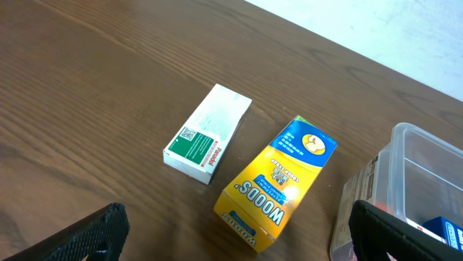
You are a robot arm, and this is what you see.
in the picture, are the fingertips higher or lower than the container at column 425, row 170 lower
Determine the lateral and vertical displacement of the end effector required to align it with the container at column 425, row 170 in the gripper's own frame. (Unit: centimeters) right 18.9 cm and down 6.3 cm
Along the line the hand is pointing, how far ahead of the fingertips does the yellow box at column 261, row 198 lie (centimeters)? 8.2 cm
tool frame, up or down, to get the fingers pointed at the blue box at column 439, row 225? down
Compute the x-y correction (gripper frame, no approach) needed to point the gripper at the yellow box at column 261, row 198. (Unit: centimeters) right 2.4 cm and down 6.5 cm
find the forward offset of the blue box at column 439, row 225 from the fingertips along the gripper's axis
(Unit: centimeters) 9.7 cm
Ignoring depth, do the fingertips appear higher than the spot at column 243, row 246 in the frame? yes
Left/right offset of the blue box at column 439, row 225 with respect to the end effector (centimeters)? right 20.6 cm
